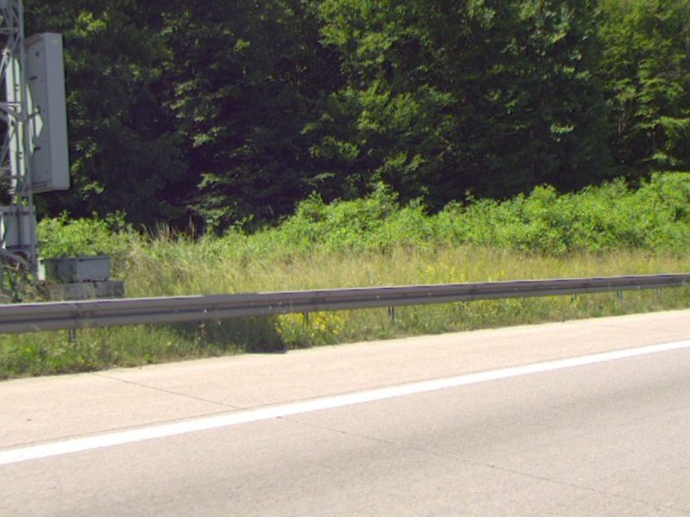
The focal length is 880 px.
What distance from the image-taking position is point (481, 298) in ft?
55.7

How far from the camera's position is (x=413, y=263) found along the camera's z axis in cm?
1873

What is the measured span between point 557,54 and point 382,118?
1255 centimetres

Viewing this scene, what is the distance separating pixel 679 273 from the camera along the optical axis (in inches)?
859

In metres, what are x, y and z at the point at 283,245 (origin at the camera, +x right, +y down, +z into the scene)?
(-1.34, -0.27, 18.91)

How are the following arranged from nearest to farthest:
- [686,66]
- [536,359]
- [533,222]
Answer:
[536,359], [533,222], [686,66]

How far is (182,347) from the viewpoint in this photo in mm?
10919

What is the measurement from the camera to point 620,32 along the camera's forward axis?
69.8 m

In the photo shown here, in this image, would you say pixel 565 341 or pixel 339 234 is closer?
pixel 565 341

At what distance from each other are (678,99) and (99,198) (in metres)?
49.4

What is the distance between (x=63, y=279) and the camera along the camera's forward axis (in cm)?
1193

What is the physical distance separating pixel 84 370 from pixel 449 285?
24.1ft

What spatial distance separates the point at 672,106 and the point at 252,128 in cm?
3985

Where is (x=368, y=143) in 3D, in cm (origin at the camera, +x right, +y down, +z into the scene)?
(99, -508, 4079)

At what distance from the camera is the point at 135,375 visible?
9293mm

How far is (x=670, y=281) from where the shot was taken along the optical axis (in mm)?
21502

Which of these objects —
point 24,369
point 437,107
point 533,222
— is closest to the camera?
point 24,369

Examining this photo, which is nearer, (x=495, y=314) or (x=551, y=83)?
(x=495, y=314)

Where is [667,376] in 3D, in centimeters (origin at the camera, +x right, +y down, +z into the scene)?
(345, 122, 1014)

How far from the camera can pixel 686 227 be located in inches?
1200

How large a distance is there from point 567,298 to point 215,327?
340 inches

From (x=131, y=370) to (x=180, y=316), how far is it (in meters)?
1.58

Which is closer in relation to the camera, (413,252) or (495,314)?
(495,314)
